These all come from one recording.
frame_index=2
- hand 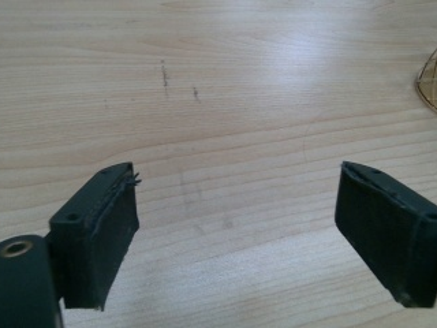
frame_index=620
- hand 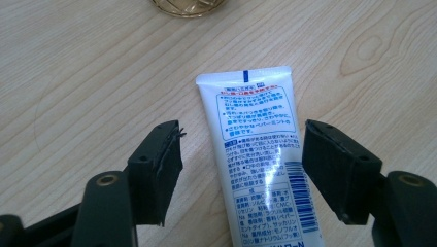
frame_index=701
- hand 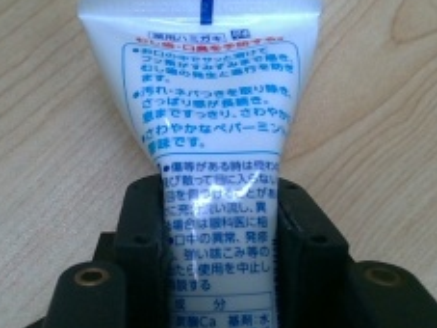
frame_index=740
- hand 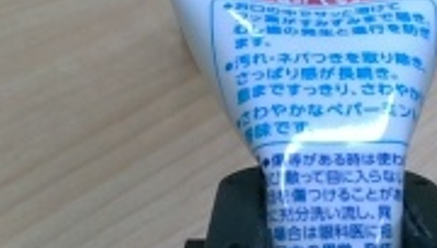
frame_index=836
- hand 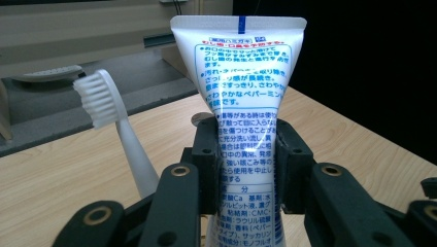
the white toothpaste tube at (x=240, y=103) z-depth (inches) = 4
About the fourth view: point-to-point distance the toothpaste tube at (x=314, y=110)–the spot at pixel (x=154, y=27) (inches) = 7
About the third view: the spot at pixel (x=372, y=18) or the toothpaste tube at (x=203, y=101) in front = toothpaste tube at (x=203, y=101)
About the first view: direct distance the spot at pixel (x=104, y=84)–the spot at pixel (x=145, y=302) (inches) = 6
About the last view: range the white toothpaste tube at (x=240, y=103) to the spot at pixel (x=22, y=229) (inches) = 12
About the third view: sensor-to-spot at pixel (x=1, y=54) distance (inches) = 5
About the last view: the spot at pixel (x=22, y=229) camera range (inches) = 10
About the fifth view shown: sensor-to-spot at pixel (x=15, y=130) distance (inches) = 45
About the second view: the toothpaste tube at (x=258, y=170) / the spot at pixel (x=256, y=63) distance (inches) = 3
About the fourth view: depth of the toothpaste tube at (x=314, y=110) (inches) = 4
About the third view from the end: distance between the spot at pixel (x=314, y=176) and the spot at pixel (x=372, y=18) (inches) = 2
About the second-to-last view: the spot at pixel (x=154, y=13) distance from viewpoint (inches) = 10
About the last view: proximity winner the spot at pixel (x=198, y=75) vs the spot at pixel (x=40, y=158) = spot at pixel (x=198, y=75)
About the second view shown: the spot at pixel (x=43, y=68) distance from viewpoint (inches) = 6
